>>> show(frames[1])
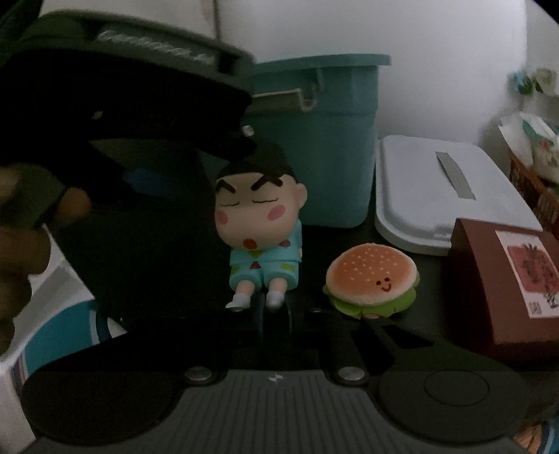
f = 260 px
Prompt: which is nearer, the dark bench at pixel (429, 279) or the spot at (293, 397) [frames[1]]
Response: The spot at (293, 397).

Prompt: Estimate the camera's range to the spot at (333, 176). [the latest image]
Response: 196 mm.

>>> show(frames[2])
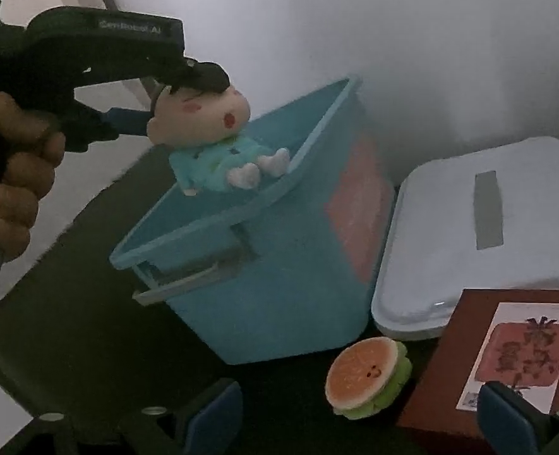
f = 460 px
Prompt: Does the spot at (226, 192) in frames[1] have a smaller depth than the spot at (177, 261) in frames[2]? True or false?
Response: True.

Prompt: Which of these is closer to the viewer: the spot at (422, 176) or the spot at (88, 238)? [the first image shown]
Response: The spot at (88, 238).

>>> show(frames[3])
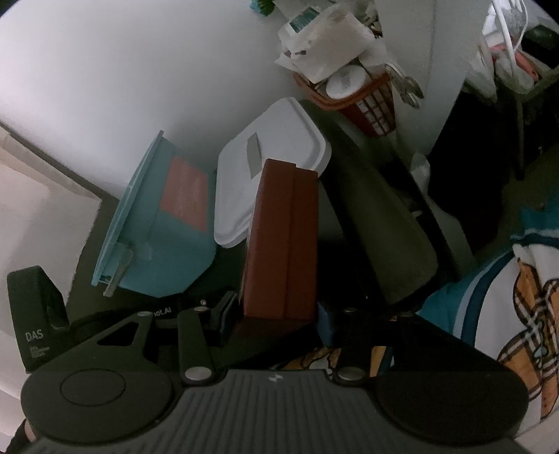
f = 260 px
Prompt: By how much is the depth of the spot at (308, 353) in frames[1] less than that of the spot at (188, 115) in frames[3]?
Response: 348 mm.

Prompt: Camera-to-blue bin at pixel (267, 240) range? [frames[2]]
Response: 315 mm.

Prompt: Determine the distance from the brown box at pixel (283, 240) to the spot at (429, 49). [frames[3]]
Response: 117 mm.

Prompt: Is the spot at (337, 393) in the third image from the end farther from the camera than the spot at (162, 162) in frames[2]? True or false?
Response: False.

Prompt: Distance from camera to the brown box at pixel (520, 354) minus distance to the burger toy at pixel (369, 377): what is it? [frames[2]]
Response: -67 mm.

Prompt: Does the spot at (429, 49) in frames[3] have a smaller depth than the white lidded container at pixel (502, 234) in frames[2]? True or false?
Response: True.

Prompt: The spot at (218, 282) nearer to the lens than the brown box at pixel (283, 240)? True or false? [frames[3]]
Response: False.

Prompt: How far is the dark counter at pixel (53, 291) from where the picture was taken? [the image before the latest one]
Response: 397 mm.

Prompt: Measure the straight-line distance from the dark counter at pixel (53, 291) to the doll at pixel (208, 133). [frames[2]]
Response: 226 mm.

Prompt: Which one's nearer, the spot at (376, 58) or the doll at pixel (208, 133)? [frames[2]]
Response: The doll at pixel (208, 133).

